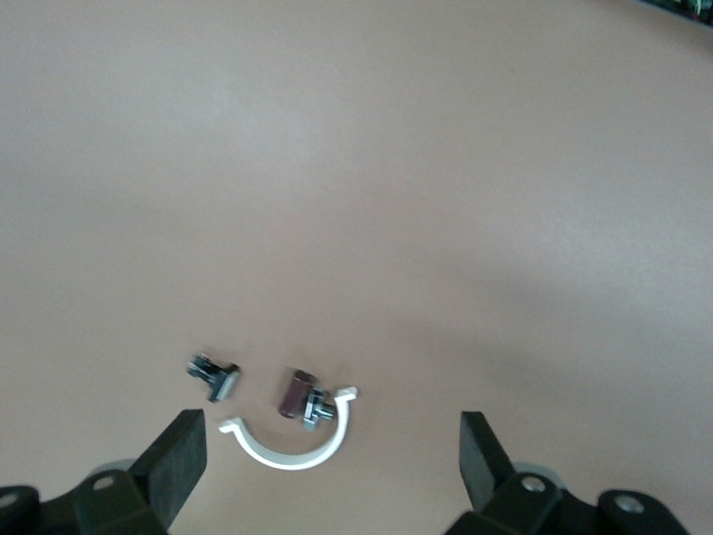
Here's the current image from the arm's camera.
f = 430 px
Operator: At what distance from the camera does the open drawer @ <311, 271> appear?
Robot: No open drawer in this image
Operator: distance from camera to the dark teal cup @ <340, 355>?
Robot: Dark teal cup not found
Operator: Find a clip and give the pixel.
Robot: <215, 377>
Operator: Not the pixel distance, the real one: how far is the surface at <101, 156> from the surface at <369, 143>?
Robot: About 35.4 centimeters
